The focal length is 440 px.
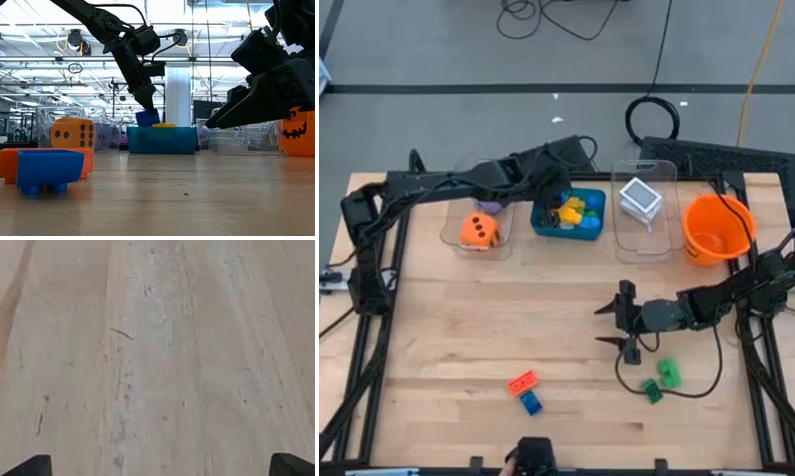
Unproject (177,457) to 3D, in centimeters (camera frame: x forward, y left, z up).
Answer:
(17.4, -0.8, -4.0)

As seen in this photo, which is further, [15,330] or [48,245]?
[48,245]

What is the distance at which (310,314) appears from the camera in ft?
0.823

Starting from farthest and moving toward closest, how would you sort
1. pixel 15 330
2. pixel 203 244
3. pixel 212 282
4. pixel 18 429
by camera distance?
1. pixel 203 244
2. pixel 212 282
3. pixel 15 330
4. pixel 18 429

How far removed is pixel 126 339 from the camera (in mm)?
219

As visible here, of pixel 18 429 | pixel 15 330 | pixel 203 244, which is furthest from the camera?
pixel 203 244

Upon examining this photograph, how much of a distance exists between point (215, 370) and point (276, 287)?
8.3cm

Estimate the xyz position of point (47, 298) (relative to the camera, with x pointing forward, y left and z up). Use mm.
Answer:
(234, 60, 32)

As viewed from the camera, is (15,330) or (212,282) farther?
(212,282)

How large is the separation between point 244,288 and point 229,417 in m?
0.096

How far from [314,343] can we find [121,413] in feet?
0.366

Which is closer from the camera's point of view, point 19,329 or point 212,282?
point 19,329

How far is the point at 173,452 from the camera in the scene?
0.576 ft

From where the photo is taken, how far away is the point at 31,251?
265mm

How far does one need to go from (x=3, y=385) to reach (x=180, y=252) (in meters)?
0.146

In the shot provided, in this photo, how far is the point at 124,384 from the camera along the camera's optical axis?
0.198 m

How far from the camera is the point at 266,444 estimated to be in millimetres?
184

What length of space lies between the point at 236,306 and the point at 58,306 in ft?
0.320

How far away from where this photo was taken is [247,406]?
197 millimetres

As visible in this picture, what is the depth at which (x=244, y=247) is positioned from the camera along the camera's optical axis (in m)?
0.293

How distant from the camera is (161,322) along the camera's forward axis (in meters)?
0.232

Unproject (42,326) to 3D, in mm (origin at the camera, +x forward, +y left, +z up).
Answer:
(219, 59, 16)

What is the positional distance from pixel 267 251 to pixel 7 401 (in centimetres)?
19.4
